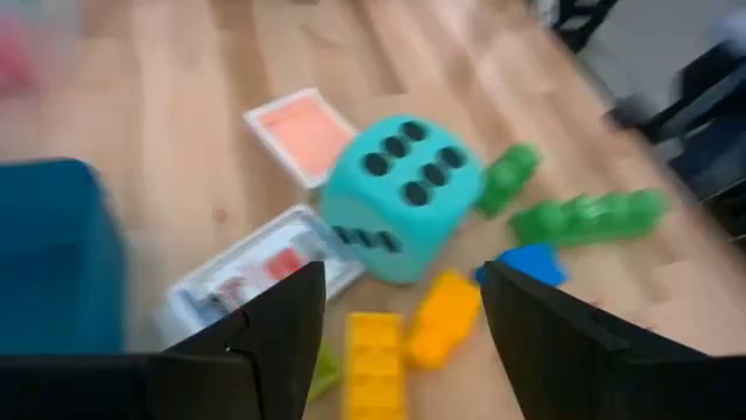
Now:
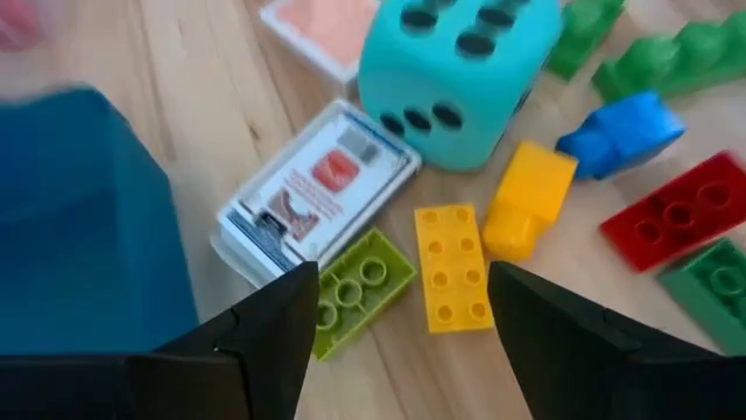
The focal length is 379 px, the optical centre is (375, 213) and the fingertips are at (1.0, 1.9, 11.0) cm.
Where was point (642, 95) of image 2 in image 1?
[540, 245]
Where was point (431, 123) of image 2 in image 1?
[374, 243]
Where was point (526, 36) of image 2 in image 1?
[452, 195]
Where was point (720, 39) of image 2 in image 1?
[597, 212]
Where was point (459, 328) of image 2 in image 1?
out of view
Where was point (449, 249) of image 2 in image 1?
[373, 353]
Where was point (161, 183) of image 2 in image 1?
[123, 253]
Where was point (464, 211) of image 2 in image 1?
[391, 321]
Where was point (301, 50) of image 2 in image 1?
[276, 154]
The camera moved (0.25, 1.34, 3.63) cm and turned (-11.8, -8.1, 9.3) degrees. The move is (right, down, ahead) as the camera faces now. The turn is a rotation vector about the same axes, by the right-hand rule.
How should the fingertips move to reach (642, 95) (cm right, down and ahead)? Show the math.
Match in image 1: (540, 245)
Lens distortion: small
Corrected for the turn = (540, 245) rotated by (11.8, 8.1, -9.3) degrees = (608, 132)
Parallax in y = 132 − 95 = 37 px
Pixels from centre = 132 − 213 = -81 px
Depth = (focal length × move down − pixels from centre × move ahead) ÷ parallax = (379 × 1.34 − (-81) × 3.63) ÷ 37 = (507.86 − (-294.03)) ÷ 37 = 801.89 ÷ 37 = 21.7 cm
Right of the camera ≈ 15.6 cm
Down from the camera ≈ -6.9 cm
From the fingertips = (right, down, depth) − fingertips = (15.6, -6.9, 21.7) − (1.0, 1.9, 11.0) = (14.6, -8.8, 10.7) cm
Between the fingers? no
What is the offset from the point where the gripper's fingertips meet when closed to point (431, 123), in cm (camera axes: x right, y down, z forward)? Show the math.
Match in image 1: (374, 243)
Lens distortion: small
Corrected for the turn = (374, 243) rotated by (11.8, 8.1, -9.3) degrees = (427, 160)
Parallax in y = 160 − 123 = 37 px
Pixels from centre = 160 − 213 = -53 px
Depth = (focal length × move down − pixels from centre × move ahead) ÷ parallax = (379 × 1.34 − (-53) × 3.63) ÷ 37 = (507.86 − (-192.39)) ÷ 37 = 700.25 ÷ 37 = 18.9 cm
Right of the camera = (x − centre x) × depth ÷ focal length = (431 − 375) × 18.9 ÷ 379 = 2.8 cm
Down from the camera = (y − centre y) × depth ÷ focal length = (123 − 213) × 18.9 ÷ 379 = -4.5 cm
From the fingertips = (right, down, depth) − fingertips = (2.8, -4.5, 18.9) − (1.0, 1.9, 11.0) = (1.8, -6.4, 7.9) cm
Between the fingers? no
